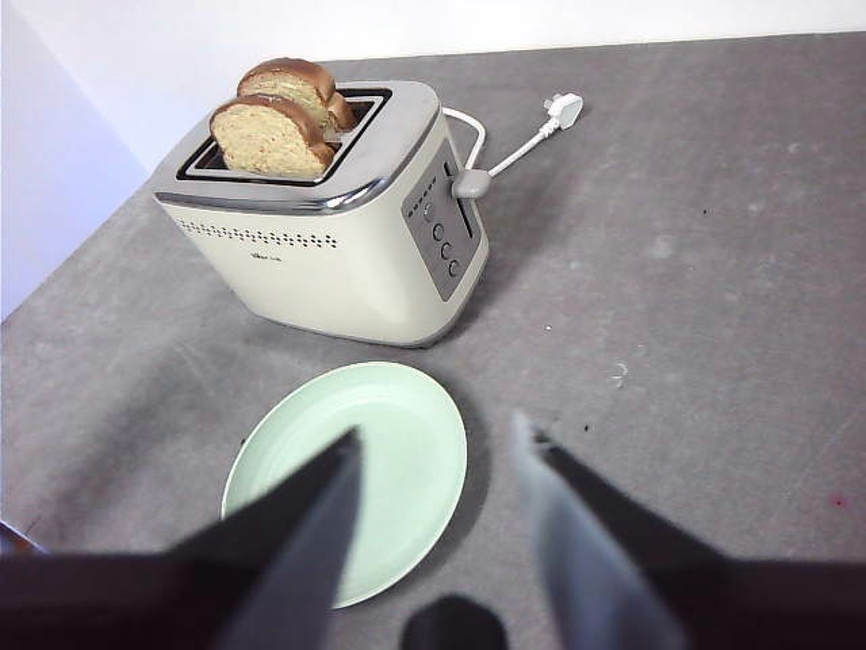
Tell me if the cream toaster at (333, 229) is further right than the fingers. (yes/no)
No.
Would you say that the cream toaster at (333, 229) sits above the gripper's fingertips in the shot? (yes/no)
Yes.
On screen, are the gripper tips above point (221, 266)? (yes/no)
No.
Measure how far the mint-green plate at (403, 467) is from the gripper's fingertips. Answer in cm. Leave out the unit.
34.3
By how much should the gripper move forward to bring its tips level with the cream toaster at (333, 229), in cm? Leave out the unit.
30.8
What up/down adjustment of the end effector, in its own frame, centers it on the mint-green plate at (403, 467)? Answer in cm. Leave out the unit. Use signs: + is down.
19.9
